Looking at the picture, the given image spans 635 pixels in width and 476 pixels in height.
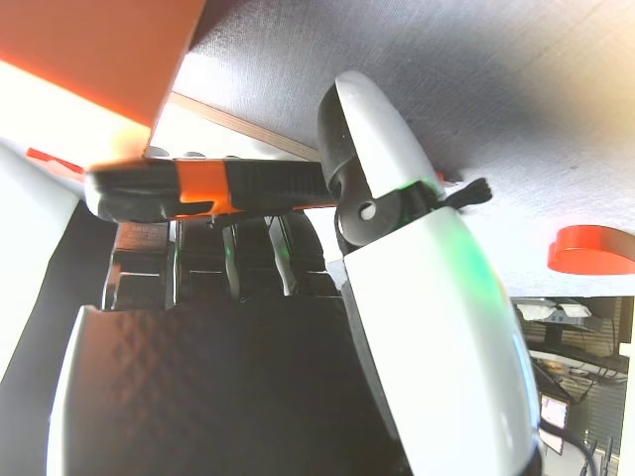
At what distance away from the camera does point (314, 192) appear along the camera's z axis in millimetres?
107

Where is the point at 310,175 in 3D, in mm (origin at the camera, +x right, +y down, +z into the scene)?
(-4, -25, 107)

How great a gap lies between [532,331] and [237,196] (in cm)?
218.4

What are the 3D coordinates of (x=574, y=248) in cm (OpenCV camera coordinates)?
(15.1, 0.1, 18.1)

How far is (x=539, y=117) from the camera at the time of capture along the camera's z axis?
11.4 centimetres

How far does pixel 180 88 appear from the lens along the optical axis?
16.0cm

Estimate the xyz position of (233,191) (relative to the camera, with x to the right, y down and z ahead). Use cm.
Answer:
(-2.6, -1.6, 9.3)

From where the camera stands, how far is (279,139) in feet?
0.59

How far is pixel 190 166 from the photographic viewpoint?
86 millimetres

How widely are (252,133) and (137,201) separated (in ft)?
0.36

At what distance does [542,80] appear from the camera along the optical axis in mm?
100

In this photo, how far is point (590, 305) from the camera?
40.68 inches

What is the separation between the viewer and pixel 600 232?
175 millimetres

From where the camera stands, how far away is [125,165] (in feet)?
0.26
